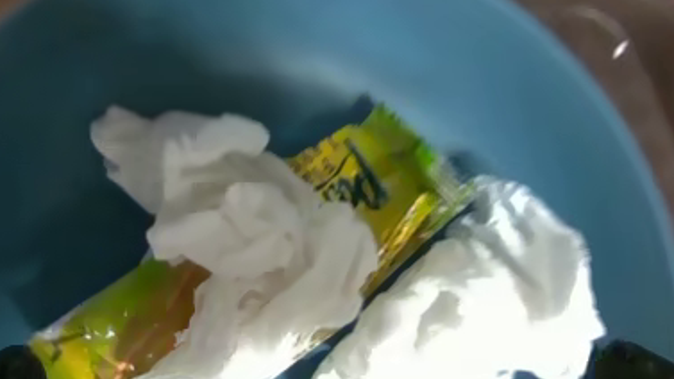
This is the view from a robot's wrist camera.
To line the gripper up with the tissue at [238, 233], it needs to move 17 mm left.
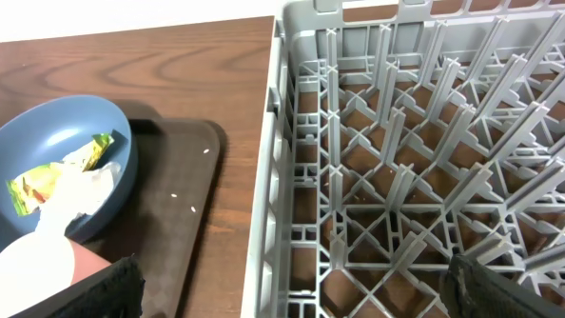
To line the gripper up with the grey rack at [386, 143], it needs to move 91 mm right.
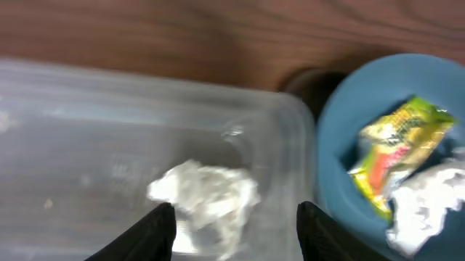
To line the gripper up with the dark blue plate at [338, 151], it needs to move 105 mm right.
